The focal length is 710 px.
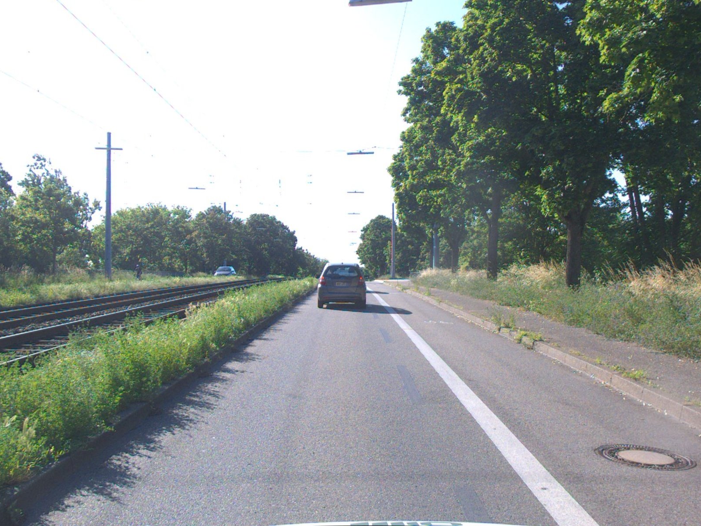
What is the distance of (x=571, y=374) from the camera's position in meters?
9.96

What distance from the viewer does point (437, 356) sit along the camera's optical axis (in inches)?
451

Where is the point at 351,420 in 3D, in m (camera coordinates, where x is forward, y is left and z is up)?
(6.91, -0.01, -1.46)

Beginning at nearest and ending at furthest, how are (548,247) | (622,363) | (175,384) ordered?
(175,384) → (622,363) → (548,247)

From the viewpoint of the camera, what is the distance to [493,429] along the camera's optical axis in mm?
6515

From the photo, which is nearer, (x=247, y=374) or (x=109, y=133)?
(x=247, y=374)

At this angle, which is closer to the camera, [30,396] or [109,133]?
[30,396]

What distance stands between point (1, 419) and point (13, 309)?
58.5 feet

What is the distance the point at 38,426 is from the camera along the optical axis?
4.77m

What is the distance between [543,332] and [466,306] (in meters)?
9.43

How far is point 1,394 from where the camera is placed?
5.50m

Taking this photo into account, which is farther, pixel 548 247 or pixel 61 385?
pixel 548 247

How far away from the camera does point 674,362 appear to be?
9.90 metres

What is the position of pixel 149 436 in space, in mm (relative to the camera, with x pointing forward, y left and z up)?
(6187, 1742, -1433)

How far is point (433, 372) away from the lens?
986 cm

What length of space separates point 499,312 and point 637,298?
5.44 m

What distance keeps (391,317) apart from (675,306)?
8756mm

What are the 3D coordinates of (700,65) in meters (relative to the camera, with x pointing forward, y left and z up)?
(9.39, -4.72, 2.53)

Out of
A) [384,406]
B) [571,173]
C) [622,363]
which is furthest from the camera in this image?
[571,173]

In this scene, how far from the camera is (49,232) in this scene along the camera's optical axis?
145 feet

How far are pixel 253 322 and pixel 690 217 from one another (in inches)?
721

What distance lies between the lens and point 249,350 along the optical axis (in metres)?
12.0

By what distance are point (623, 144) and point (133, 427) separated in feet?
47.5
